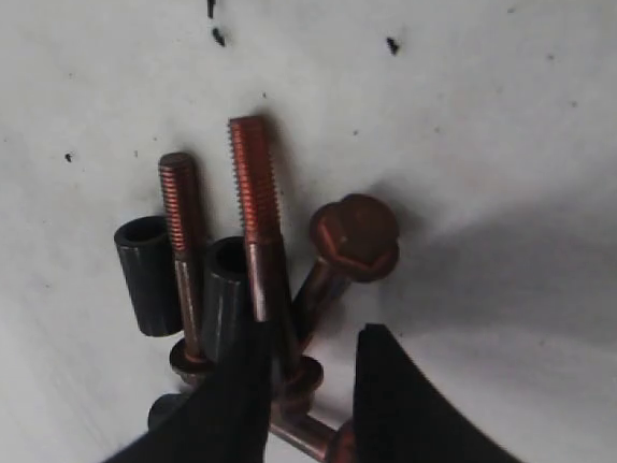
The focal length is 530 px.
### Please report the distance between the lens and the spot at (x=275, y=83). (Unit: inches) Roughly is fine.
5 inches or so.

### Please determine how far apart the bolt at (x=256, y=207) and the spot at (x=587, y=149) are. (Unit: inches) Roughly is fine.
I get 3 inches.

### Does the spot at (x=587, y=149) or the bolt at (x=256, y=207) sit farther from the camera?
That's the bolt at (x=256, y=207).

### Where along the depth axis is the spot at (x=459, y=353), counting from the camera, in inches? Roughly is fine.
It's 5 inches away.

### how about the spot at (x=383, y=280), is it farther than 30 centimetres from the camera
nope

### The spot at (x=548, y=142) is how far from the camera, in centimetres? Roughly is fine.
Roughly 9 centimetres from the viewpoint.

